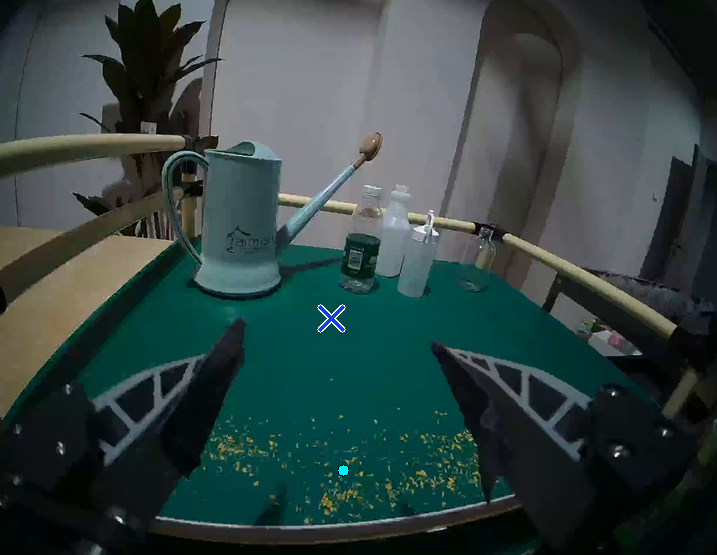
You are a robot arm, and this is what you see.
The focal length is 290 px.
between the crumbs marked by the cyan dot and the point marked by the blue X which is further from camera The point marked by the blue X
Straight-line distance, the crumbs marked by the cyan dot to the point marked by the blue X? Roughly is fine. 228 millimetres
